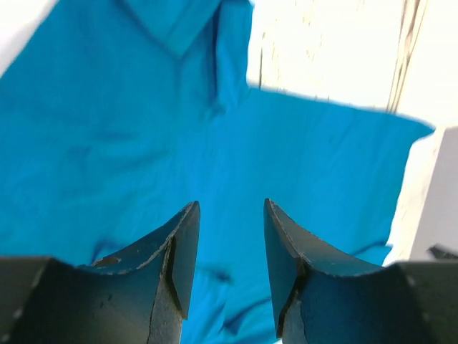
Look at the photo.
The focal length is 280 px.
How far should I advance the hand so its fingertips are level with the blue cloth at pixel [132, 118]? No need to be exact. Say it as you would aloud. Ten centimetres.
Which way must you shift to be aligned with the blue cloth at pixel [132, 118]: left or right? Left.
